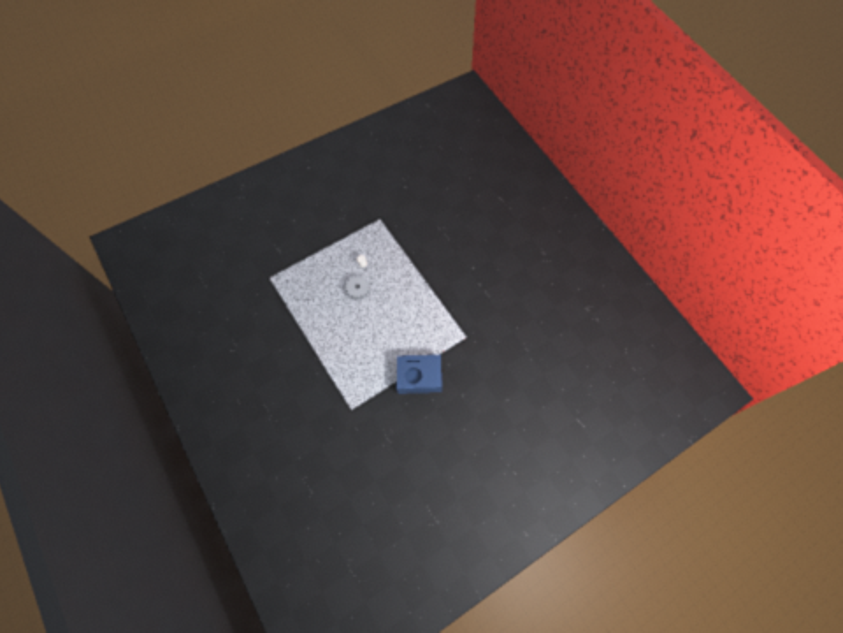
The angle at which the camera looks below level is 66°.
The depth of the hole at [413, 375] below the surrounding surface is 1.5 cm.
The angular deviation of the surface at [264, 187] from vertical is 90°.
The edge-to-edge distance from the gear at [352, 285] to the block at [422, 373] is 16.4 cm.
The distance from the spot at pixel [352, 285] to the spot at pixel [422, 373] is 26.0 cm.
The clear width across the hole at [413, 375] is 3.5 cm.
